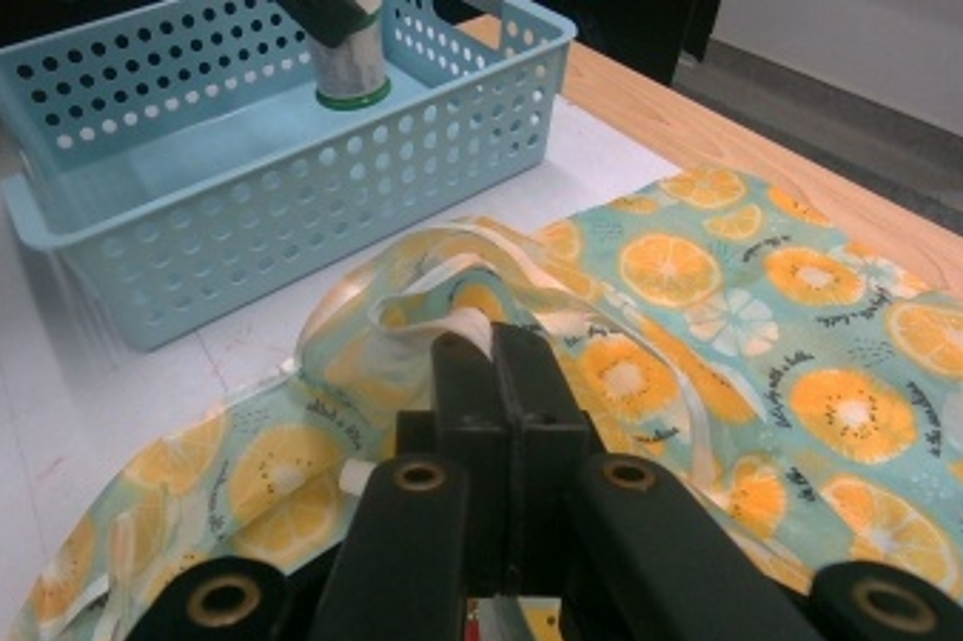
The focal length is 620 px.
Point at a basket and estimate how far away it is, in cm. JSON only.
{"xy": [198, 215], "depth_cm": 27.2}
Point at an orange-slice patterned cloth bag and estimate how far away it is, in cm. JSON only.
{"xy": [810, 386], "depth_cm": 27.1}
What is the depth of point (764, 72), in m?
1.628
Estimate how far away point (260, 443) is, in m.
0.250
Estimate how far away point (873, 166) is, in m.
1.415
